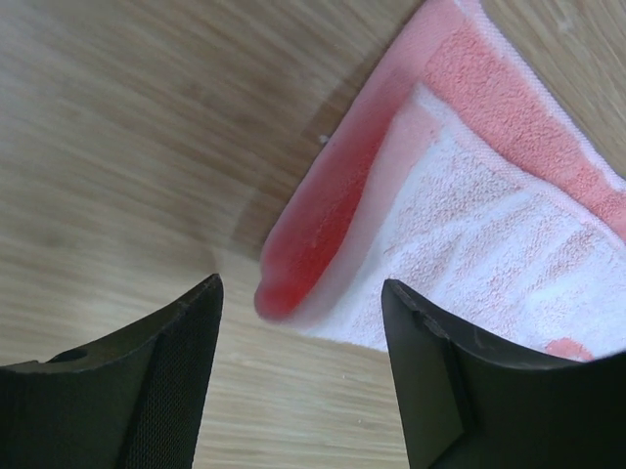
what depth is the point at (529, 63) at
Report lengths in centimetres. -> about 14.2 cm
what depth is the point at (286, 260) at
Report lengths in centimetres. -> about 15.5 cm
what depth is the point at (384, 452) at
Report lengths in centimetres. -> about 28.4 cm
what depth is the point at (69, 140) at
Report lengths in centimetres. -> about 11.4 cm
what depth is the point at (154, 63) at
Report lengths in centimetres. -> about 10.9 cm
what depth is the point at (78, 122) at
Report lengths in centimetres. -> about 11.2 cm
